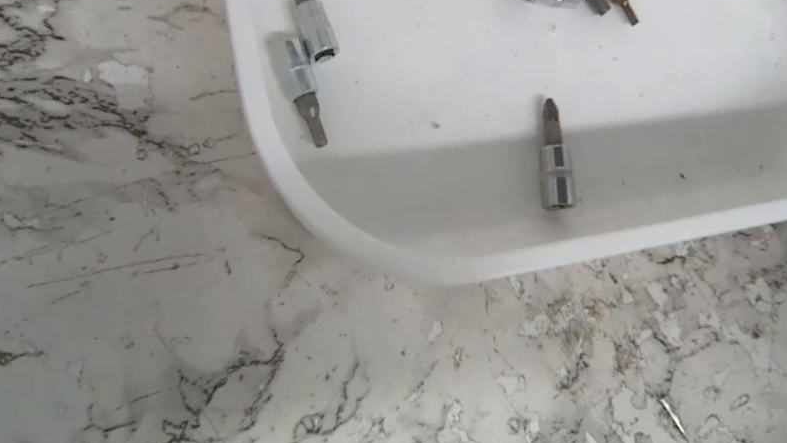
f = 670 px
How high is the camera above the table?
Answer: The camera is at 21.4 centimetres.
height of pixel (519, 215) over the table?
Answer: Its height is 0.0 centimetres.
